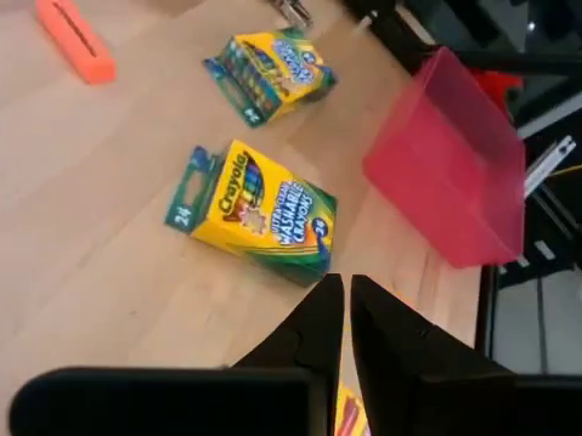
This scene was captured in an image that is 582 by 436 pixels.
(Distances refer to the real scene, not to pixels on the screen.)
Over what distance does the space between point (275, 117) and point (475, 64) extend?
0.355m

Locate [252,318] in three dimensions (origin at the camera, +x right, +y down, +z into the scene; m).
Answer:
(-0.026, 0.067, 0.264)

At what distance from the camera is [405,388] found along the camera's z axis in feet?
0.201

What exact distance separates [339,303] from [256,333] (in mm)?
187

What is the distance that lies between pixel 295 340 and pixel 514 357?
2410 millimetres

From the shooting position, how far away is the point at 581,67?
487 mm

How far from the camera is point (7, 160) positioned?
0.713 ft

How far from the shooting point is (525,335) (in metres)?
2.188

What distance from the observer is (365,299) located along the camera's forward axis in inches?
3.41

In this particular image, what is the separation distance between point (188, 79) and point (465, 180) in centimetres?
40.3

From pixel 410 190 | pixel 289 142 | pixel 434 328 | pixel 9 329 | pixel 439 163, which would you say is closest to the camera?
pixel 434 328

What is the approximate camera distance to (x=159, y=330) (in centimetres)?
22.6

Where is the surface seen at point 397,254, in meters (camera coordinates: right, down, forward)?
(0.106, 0.036, 0.385)

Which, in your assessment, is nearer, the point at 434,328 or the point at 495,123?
the point at 434,328

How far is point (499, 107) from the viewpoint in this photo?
24.55 inches

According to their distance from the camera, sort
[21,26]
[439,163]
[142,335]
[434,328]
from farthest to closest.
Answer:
[439,163] → [21,26] → [142,335] → [434,328]

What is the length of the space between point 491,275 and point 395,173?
20.4 centimetres

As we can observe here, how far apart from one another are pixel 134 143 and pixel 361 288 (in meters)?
0.221

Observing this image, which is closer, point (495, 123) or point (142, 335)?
point (142, 335)

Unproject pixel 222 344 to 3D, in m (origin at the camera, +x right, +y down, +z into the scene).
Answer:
(-0.042, 0.078, 0.244)

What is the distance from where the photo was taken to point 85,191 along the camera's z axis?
9.25 inches

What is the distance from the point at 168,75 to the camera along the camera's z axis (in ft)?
1.010

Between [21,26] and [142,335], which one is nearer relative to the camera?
[142,335]
